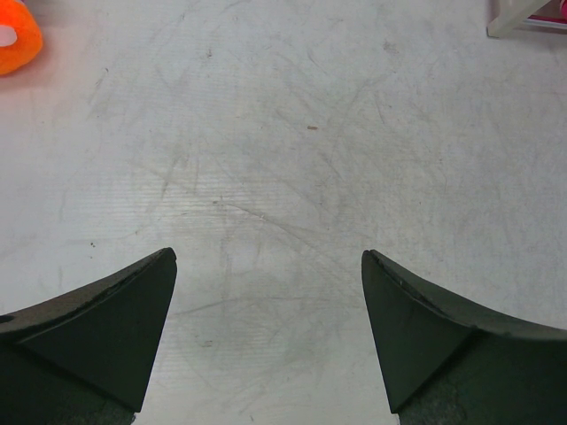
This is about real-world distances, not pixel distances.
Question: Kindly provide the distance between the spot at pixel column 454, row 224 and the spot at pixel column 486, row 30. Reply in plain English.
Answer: The distance is about 232 millimeters.

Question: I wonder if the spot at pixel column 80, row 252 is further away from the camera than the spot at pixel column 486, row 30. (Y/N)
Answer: N.

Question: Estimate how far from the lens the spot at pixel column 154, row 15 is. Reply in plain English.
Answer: It's roughly 332 millimeters from the lens.

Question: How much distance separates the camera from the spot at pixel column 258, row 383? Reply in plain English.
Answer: It's about 324 millimeters away.

